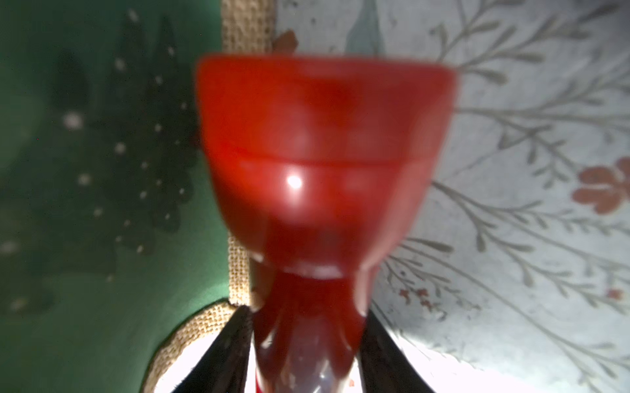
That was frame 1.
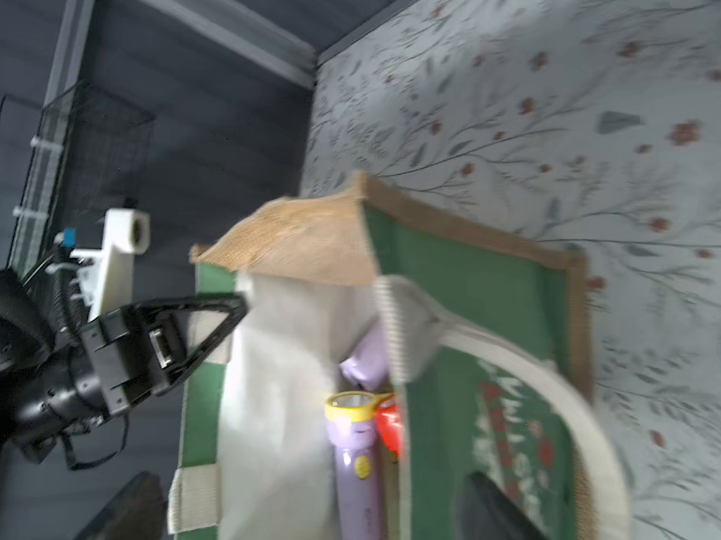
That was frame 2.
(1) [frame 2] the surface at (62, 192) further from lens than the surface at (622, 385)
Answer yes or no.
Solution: Yes.
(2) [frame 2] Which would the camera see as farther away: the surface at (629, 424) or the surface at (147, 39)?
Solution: surface at (147, 39)
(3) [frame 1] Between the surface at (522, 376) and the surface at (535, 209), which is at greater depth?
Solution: surface at (522, 376)
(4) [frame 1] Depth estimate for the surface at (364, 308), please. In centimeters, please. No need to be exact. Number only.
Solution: 8
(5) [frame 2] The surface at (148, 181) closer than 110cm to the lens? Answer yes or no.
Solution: Yes.
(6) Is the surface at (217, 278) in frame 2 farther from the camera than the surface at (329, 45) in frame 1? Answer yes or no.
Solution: Yes.
